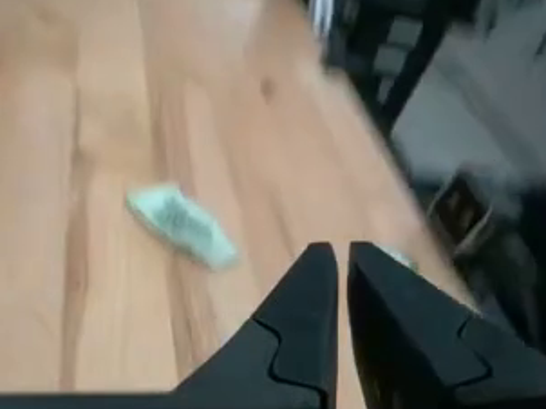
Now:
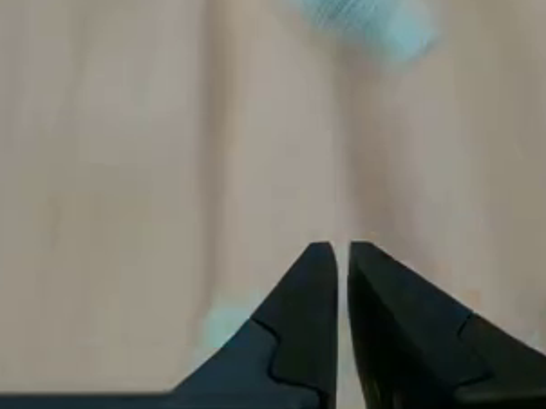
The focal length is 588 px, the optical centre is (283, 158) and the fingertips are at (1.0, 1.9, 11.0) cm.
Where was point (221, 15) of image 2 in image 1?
[84, 222]
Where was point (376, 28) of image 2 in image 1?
[201, 240]
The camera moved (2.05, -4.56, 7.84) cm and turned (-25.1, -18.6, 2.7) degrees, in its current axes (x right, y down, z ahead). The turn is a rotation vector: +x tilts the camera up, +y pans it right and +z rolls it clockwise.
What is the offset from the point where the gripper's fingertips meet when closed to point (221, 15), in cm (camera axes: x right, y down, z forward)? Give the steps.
In image 1: (84, 222)
Lens distortion: small
Corrected for the turn = (84, 222) rotated by (25.1, 18.6, -2.7) degrees = (277, -37)
Parallax in x = 277 - 221 = 56 px
Pixels from centre = 277 - 283 = -6 px
Depth = (focal length · move right - pixels from centre · move ahead) / parallax = (588 · 2.05 - (-6) · 7.84) / 56 = (1205.4 - (-47.04)) / 56 = 1252.44 / 56 = 22.4 cm
Right of the camera = (x - centre x) · depth / focal length = (221 - 283) · 22.4 / 588 = -2.4 cm
Down from the camera = (y - centre y) · depth / focal length = (15 - 158) · 22.4 / 588 = -5.4 cm
Offset = (right, down, depth) - fingertips = (-2.4, -5.4, 22.4) - (1.0, 1.9, 11.0) = (-3.4, -7.3, 11.4) cm
Would the fingertips close on that exact spot? no
